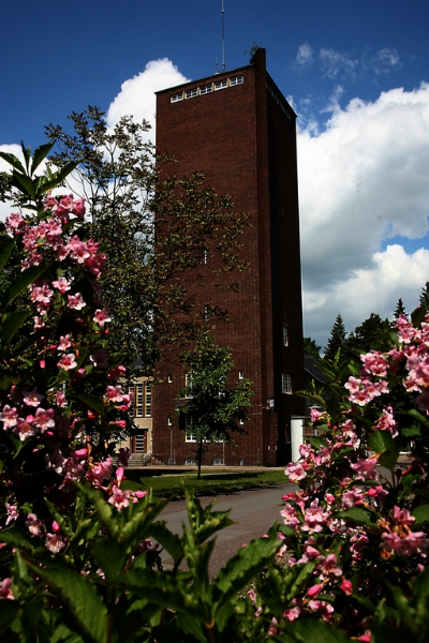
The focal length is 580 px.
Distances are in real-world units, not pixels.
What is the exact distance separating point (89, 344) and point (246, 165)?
38.9 metres

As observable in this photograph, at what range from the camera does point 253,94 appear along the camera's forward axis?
40094 millimetres

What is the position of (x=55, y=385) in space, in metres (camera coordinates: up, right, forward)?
(-0.23, -0.58, 2.12)

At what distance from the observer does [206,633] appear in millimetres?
1038

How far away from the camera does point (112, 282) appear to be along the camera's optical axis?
1617 cm

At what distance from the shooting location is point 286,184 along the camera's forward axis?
1698 inches

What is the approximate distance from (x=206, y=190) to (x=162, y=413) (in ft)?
81.2

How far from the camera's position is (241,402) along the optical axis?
86.0 ft

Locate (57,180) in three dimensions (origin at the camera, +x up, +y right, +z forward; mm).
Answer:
(609, -678, 2508)

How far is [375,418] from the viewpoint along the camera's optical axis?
235 cm

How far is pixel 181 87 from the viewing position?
141 ft

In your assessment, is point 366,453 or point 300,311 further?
point 300,311

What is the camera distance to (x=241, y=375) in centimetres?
3806

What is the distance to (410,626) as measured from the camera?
731mm

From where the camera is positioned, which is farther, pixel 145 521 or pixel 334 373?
pixel 334 373

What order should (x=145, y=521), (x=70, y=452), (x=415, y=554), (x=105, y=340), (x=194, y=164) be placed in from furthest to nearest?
(x=194, y=164), (x=105, y=340), (x=70, y=452), (x=415, y=554), (x=145, y=521)

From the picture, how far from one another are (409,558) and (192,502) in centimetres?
85

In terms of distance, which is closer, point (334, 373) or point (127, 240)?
point (334, 373)

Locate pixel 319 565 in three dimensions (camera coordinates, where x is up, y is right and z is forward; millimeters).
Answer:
(-793, 340, 1888)

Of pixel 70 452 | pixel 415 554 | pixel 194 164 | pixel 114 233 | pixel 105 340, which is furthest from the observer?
pixel 194 164

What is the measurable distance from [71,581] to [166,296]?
1706 cm

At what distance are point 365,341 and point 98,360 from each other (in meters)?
75.7

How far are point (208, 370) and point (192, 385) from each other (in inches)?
42.1
